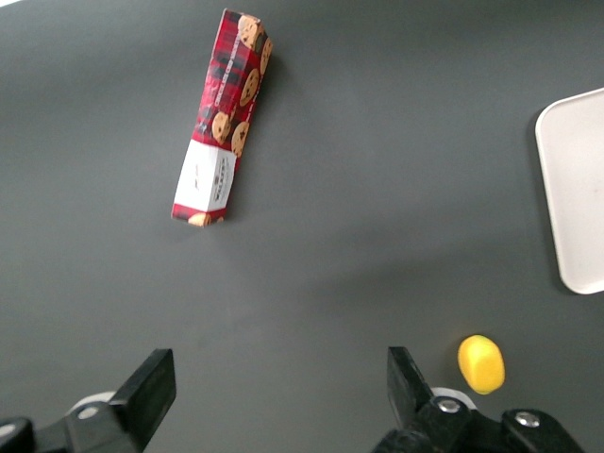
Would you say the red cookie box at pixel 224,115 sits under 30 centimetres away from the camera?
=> no
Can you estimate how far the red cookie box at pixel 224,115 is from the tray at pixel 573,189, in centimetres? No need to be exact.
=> approx. 46 centimetres
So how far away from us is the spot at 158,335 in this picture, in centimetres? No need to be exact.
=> approx. 52 centimetres
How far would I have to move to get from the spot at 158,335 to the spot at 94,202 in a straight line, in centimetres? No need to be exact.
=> approx. 21 centimetres
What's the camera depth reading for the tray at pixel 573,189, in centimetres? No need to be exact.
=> approx. 49 centimetres
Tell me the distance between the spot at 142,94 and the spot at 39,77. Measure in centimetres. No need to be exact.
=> approx. 14 centimetres
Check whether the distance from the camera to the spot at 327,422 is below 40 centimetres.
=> no
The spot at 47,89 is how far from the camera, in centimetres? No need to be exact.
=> approx. 48 centimetres
